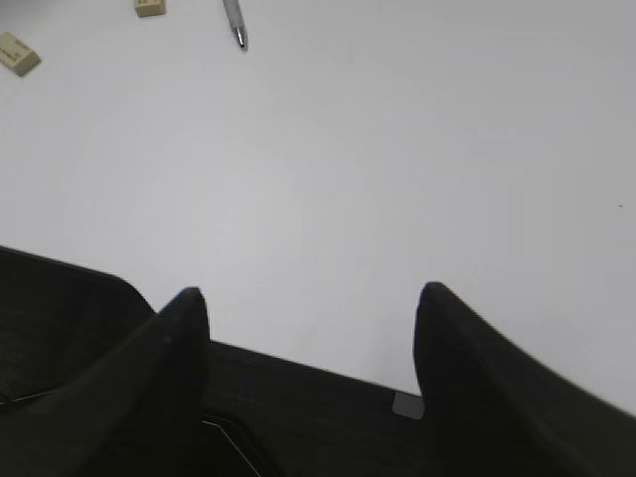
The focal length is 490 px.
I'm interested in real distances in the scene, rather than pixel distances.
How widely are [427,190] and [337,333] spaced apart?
0.118 meters

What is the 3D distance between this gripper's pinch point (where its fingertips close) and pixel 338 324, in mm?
190

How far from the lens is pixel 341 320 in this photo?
307 millimetres

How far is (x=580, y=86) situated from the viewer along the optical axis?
14.66 inches

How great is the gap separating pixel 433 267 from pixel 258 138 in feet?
0.505

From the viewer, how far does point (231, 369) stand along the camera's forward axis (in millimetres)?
982

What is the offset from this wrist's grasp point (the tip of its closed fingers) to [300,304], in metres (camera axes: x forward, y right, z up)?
(0.190, -0.011, -0.028)

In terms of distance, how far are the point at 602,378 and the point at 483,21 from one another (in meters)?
0.276

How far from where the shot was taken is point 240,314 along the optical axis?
1.012 ft

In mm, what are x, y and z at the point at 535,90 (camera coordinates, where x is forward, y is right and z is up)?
(371, 162, 98)

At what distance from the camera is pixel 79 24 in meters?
0.394

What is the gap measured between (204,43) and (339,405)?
771 millimetres

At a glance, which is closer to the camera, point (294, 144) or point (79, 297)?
point (294, 144)

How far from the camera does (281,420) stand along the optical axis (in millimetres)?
948

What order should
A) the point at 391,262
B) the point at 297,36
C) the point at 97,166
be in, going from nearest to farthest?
the point at 391,262 < the point at 97,166 < the point at 297,36

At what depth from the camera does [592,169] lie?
347 millimetres

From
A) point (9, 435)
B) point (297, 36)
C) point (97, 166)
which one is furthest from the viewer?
point (297, 36)

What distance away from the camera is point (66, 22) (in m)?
0.394

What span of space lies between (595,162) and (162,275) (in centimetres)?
30.9

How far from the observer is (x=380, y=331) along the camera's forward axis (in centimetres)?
30.5

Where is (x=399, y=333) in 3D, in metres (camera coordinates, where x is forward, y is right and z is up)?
(0.305, 0.050, -0.071)

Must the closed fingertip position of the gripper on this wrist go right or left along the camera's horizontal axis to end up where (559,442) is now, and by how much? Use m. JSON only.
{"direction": "right", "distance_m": 0.031}

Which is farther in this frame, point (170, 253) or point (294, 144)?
point (294, 144)

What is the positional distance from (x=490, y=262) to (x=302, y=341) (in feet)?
0.435

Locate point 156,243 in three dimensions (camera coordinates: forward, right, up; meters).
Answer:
(0.326, -0.109, -0.016)

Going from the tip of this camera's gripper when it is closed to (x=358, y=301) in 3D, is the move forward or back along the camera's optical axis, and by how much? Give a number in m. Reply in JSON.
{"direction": "forward", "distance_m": 0.190}

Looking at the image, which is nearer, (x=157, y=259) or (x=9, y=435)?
(x=9, y=435)
